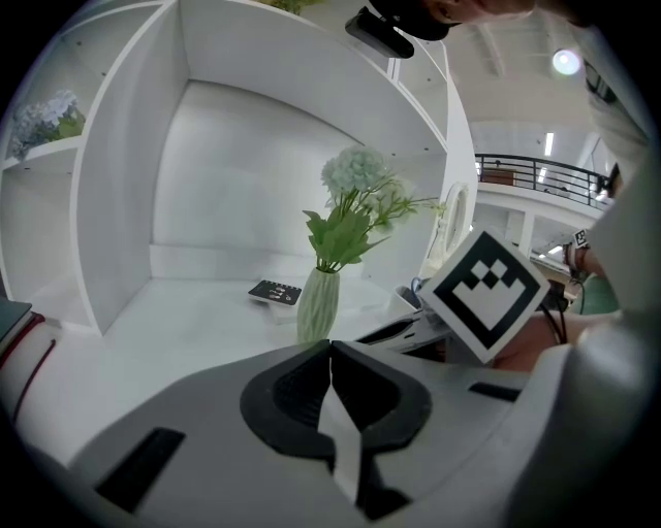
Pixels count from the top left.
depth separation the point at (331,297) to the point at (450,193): 75.8 cm.
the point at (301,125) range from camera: 35.3 cm.
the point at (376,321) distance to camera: 34.9 cm.
